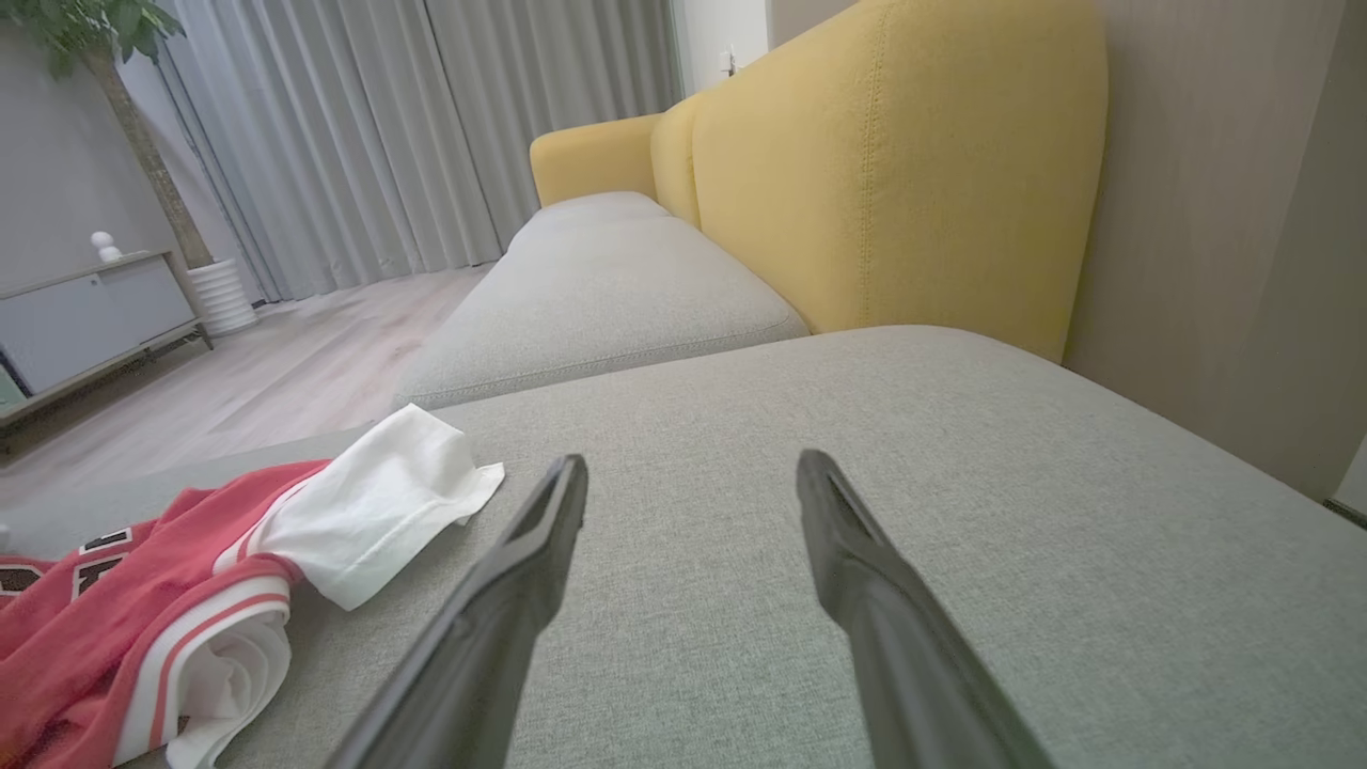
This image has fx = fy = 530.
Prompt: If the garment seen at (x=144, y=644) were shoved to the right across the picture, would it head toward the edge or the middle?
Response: The middle.

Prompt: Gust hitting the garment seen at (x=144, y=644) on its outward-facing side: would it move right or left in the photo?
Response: Right.

